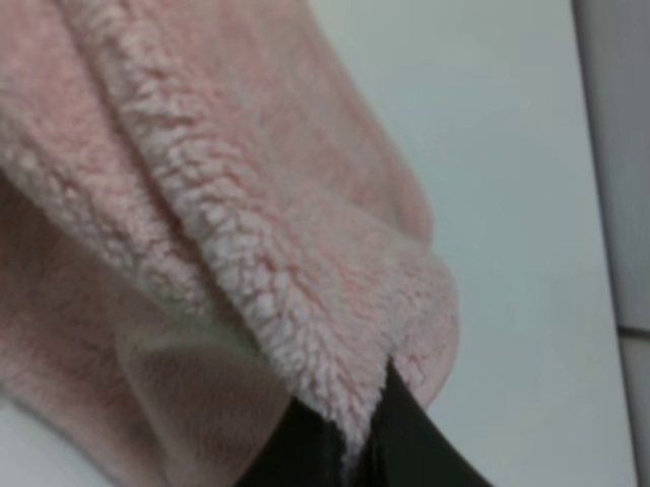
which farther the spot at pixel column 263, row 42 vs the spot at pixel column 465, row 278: spot at pixel column 465, row 278
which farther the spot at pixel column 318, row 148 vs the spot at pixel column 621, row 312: spot at pixel column 621, row 312
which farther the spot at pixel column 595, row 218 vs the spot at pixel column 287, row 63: spot at pixel column 595, row 218
